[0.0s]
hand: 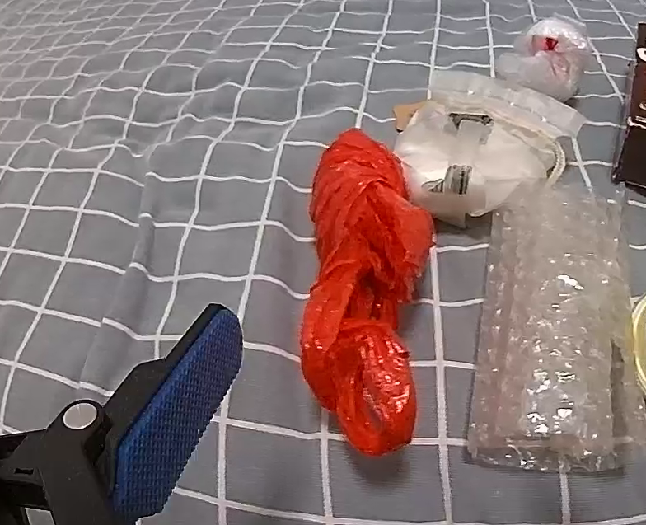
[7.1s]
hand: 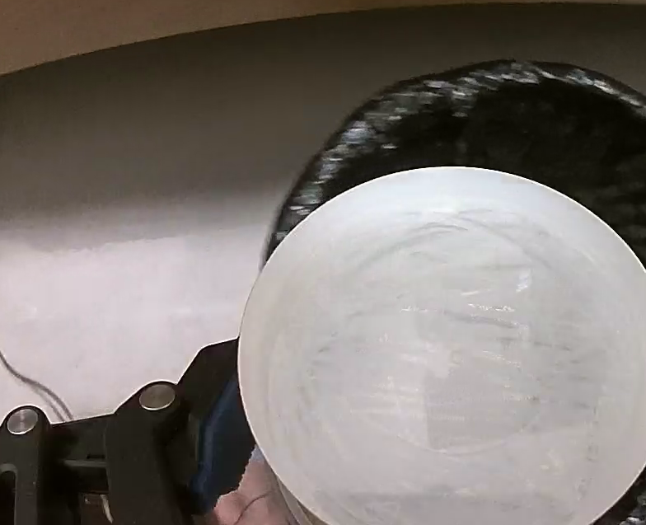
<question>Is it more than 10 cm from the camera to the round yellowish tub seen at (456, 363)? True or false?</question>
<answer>false</answer>
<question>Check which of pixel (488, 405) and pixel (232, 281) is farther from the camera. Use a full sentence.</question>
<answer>Between pixel (232, 281) and pixel (488, 405), the one that lies farther from the camera is pixel (232, 281).</answer>
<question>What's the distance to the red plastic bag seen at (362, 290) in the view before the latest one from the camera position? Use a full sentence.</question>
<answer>Measured from the camera, the red plastic bag seen at (362, 290) in the view before the latest one is 19.9 cm away.</answer>
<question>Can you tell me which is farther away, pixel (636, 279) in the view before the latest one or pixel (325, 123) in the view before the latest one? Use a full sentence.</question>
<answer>Of pixel (636, 279) in the view before the latest one and pixel (325, 123) in the view before the latest one, the more remote from the camera is pixel (325, 123) in the view before the latest one.</answer>
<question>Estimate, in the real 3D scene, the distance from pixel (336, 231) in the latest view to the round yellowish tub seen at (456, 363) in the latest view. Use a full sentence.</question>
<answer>The 3D distance between pixel (336, 231) in the latest view and the round yellowish tub seen at (456, 363) in the latest view comes to 2.9 cm.</answer>
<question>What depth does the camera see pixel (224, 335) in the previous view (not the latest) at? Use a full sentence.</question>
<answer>From where the picture was taken, pixel (224, 335) in the previous view (not the latest) is about 11.5 cm away.</answer>
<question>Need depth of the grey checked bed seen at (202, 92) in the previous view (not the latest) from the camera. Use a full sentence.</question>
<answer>The depth of the grey checked bed seen at (202, 92) in the previous view (not the latest) is 38.2 cm.</answer>
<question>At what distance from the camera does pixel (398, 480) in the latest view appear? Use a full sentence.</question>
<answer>The range from the camera to pixel (398, 480) in the latest view is 6.2 cm.</answer>
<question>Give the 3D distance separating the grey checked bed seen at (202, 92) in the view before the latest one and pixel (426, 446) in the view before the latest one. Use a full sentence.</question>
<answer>The direct distance between the grey checked bed seen at (202, 92) in the view before the latest one and pixel (426, 446) in the view before the latest one works out to 31.0 cm.</answer>
